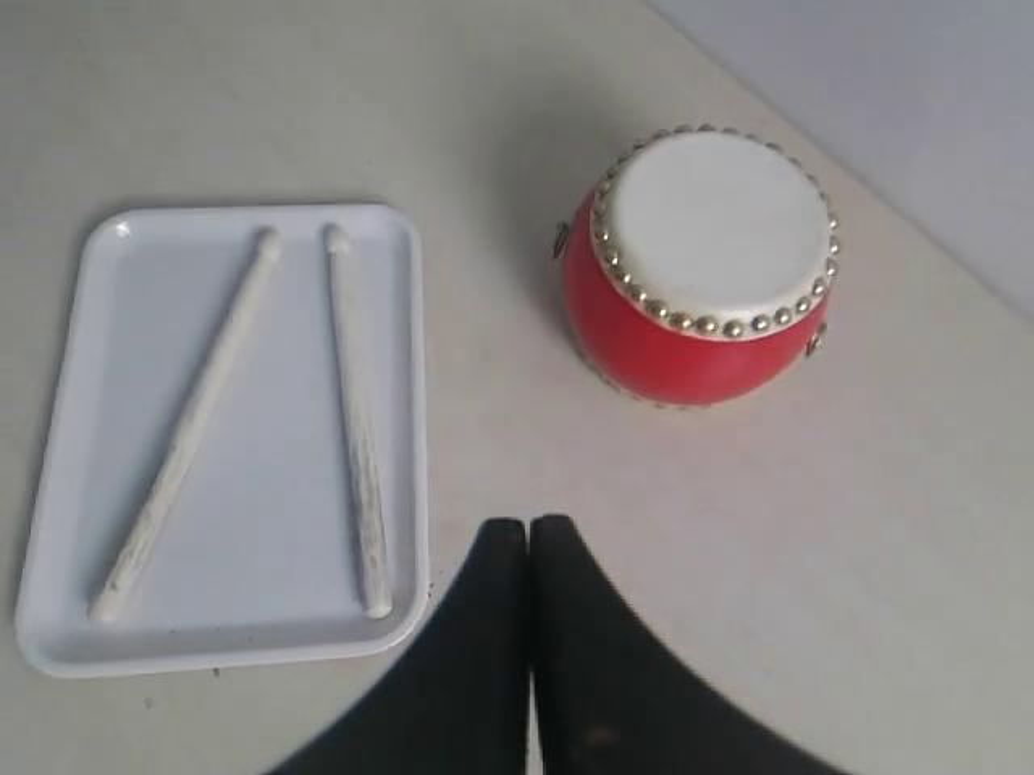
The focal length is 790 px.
width (the red drum): 12.9cm.
width (the white tray): 19.4cm.
the stick at <131, 564> camera range: 39.9cm.
